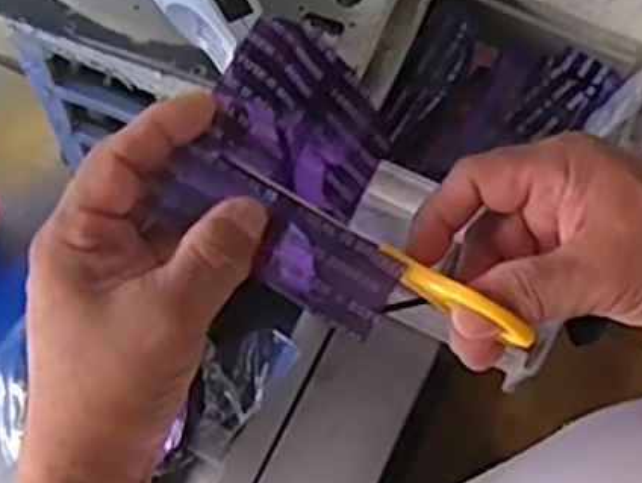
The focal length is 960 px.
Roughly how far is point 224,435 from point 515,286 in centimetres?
39.1

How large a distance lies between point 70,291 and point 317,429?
0.39 metres

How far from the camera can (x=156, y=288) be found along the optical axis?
321 millimetres

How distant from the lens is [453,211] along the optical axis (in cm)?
36.0

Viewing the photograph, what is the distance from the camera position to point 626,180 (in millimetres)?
336

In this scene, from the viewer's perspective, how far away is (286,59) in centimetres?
37.9

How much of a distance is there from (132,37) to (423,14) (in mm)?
163

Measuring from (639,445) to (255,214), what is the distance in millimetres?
155

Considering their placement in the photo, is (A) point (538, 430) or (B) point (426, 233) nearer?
(B) point (426, 233)

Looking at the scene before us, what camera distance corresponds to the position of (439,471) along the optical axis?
1.14 meters

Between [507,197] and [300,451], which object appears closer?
[507,197]

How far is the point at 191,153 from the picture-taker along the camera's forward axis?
359 millimetres

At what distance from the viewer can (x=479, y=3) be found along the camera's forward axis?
0.55 metres

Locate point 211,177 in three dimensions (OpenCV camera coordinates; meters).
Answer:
(-0.041, -0.024, 0.358)

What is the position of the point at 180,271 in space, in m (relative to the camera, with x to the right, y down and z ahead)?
(-0.047, 0.010, 0.321)

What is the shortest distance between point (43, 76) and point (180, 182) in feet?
0.80

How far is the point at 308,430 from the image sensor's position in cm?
69.0

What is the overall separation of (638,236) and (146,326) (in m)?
0.17

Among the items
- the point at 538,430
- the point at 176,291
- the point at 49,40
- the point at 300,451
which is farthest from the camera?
the point at 538,430

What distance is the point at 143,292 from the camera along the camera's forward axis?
32.1 centimetres

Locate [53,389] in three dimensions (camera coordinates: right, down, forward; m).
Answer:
(-0.089, 0.050, 0.321)

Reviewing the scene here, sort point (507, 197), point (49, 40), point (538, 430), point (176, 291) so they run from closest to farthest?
point (176, 291) < point (507, 197) < point (49, 40) < point (538, 430)

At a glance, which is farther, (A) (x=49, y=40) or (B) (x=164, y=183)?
(A) (x=49, y=40)
